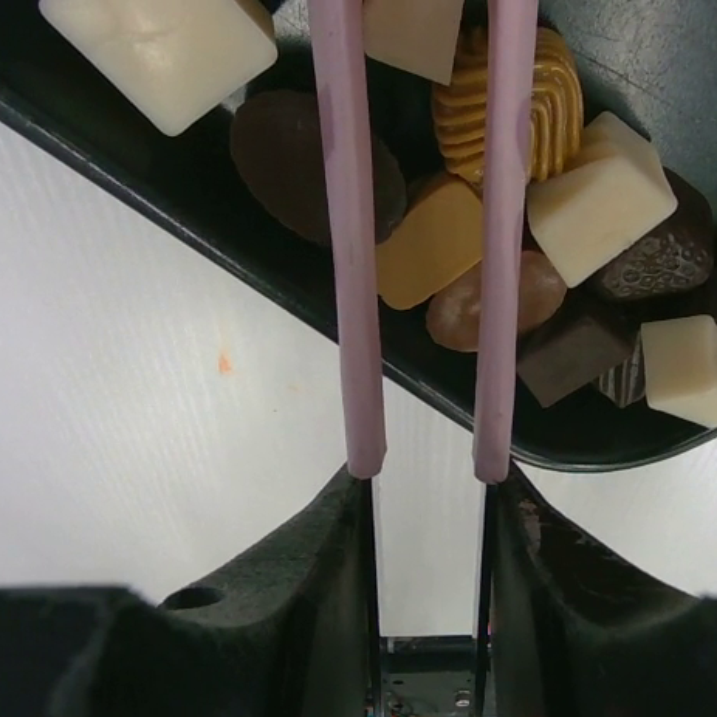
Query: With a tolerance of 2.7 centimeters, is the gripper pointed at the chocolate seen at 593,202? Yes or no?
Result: no
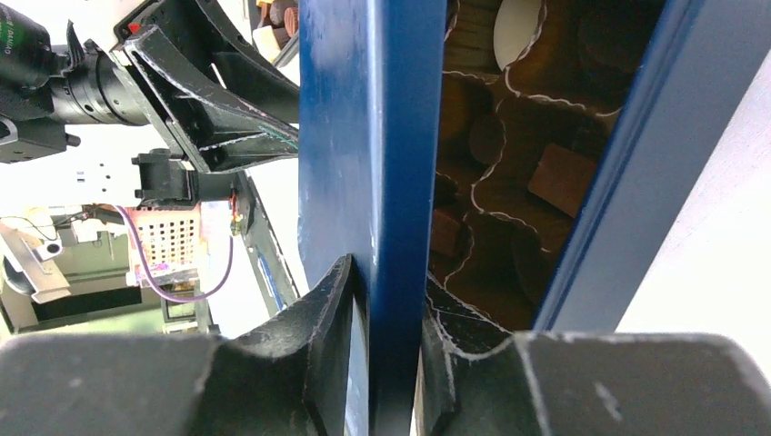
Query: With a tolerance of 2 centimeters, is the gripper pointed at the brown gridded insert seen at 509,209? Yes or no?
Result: no
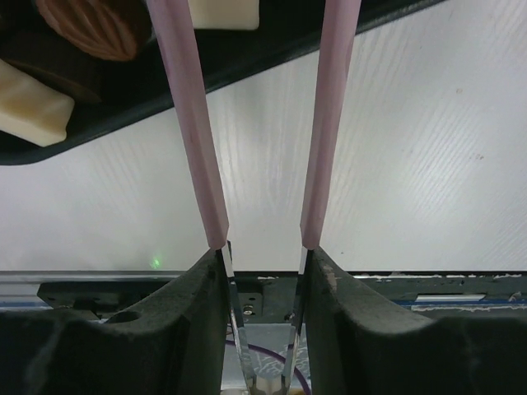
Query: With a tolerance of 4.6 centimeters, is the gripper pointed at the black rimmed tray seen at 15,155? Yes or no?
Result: no
